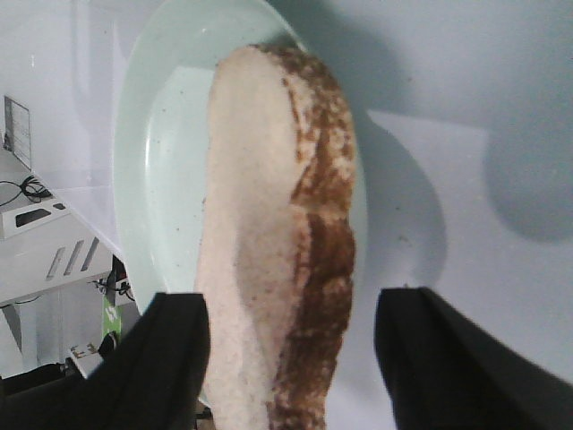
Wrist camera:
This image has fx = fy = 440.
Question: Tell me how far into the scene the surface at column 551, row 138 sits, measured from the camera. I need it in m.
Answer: 0.112 m.

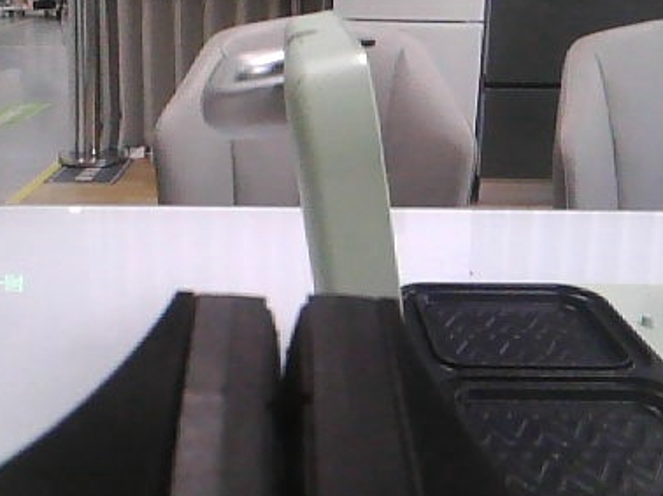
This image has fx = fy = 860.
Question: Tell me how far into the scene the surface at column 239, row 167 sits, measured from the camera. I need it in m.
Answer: 1.364 m.

